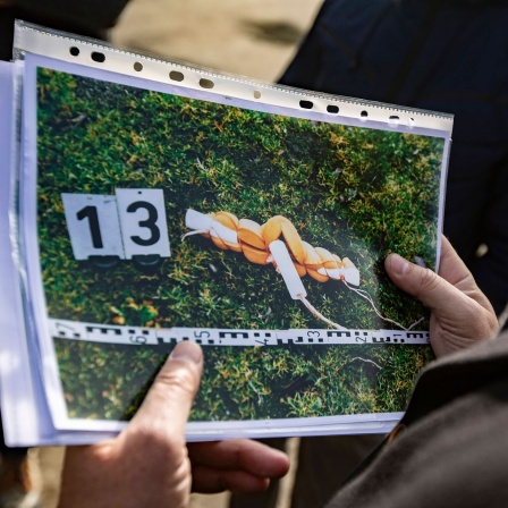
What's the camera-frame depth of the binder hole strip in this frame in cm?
60.4 cm
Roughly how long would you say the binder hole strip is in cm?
29.5 cm
